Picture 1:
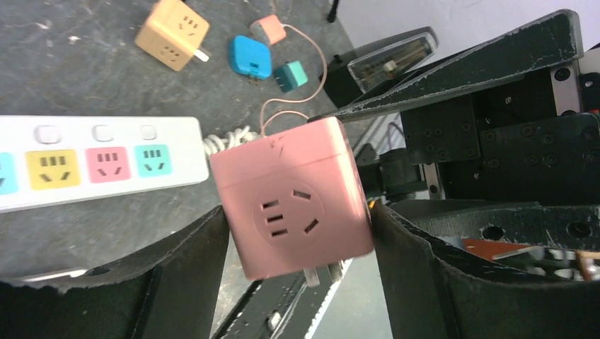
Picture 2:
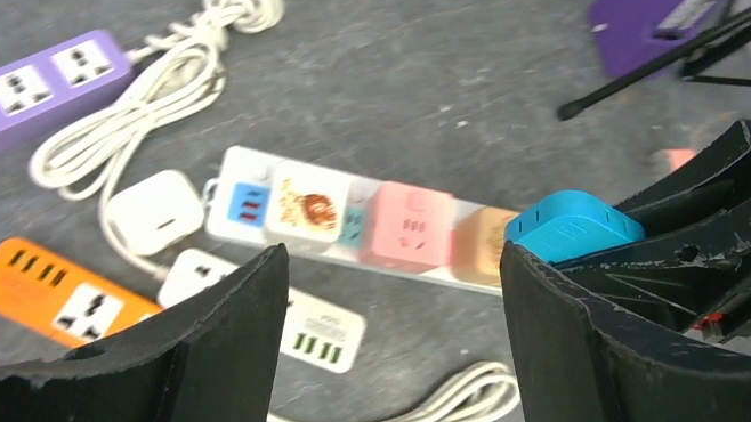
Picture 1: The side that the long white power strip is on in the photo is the left.
